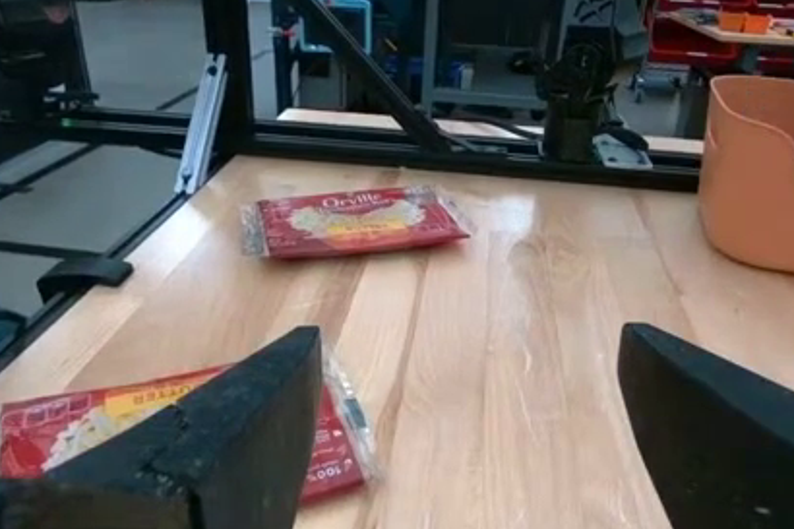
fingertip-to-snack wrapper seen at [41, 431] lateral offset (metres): left by 0.187
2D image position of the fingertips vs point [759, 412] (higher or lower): higher
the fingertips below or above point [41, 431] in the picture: above
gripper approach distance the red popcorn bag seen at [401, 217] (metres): 0.392
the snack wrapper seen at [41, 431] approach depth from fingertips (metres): 0.151
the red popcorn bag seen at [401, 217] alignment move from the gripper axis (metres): left by 0.017, then down by 0.107
